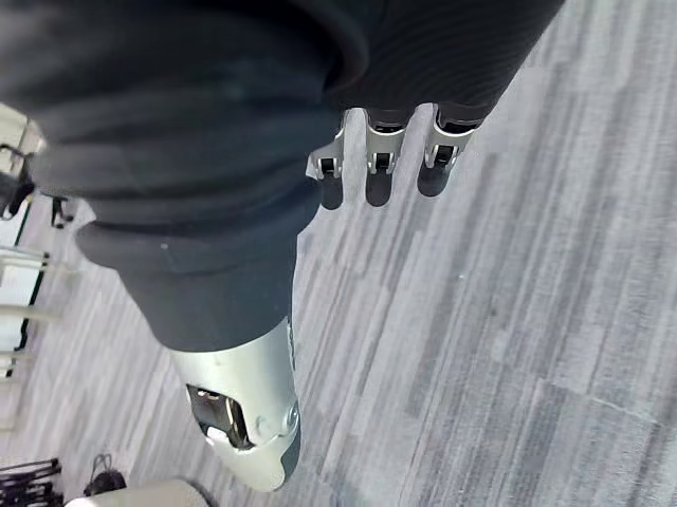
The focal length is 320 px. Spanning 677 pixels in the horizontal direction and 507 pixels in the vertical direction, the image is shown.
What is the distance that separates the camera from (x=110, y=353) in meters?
1.52

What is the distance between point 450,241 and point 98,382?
1.73m

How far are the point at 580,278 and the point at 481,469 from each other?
1.178 feet

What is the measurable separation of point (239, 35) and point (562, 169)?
2.227 feet

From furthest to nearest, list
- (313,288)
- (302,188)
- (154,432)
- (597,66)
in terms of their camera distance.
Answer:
(154,432) > (313,288) > (597,66) > (302,188)

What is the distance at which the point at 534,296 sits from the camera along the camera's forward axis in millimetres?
548

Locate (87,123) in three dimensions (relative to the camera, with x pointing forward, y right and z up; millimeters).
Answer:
(41, -32, 19)

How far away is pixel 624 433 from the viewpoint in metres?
0.45

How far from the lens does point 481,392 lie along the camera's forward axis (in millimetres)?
565

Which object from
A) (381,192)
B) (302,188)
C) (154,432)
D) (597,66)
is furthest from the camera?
(154,432)

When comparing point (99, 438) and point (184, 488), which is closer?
point (184, 488)

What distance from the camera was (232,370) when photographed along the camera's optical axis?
0.07 metres

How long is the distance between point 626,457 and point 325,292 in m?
0.60

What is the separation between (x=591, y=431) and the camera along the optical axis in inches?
18.44

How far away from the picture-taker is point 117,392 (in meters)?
1.37

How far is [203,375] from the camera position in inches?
2.56

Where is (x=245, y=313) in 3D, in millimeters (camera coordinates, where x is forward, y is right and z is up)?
(62, -16, -9)

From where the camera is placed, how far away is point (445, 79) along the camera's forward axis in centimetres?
6.3

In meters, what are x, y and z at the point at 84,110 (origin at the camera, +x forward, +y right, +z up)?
(0.040, -0.031, 0.020)

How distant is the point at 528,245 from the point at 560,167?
14.6 cm

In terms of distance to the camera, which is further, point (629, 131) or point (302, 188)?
point (629, 131)

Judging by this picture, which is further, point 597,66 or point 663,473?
point 597,66

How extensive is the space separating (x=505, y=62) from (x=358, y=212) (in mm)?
747
